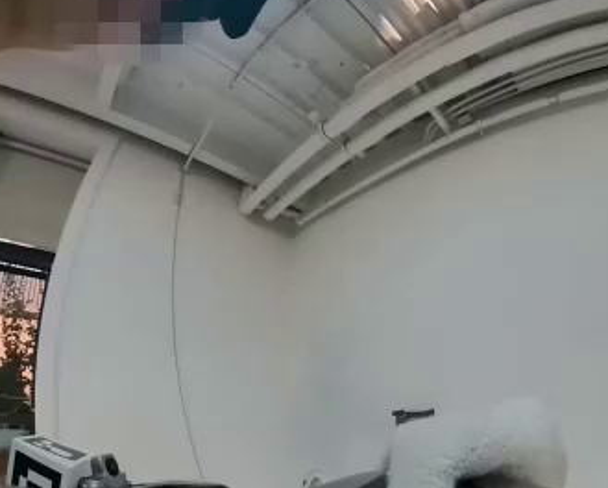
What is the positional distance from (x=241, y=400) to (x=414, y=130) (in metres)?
2.400

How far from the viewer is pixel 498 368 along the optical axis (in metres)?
0.915

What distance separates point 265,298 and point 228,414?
968mm

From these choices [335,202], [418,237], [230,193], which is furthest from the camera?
[230,193]

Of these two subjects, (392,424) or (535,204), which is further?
(392,424)

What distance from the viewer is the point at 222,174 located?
2.696 m

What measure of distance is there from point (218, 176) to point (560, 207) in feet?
8.417

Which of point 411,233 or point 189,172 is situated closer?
point 411,233

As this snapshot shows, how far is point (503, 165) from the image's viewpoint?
1333 millimetres

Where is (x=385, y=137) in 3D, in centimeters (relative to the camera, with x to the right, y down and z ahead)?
(61.5, -90.8, 232.0)

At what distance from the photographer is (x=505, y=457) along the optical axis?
0.053m

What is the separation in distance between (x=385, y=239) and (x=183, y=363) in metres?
1.566

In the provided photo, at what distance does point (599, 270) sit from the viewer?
0.723m

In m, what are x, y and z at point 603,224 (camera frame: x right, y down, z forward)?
(1.237, -0.201, 0.779)

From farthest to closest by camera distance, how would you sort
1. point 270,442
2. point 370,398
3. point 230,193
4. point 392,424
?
1. point 230,193
2. point 270,442
3. point 370,398
4. point 392,424

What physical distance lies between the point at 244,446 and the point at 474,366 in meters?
1.661

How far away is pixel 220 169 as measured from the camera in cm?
249.2

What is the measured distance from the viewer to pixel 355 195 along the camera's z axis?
7.616ft

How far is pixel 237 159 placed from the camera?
253.8 cm

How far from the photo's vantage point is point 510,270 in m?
1.058

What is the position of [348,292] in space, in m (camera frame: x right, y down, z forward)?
(0.296, 0.333, 1.929)

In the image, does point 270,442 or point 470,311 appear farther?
point 270,442

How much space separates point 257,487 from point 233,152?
2.578 metres
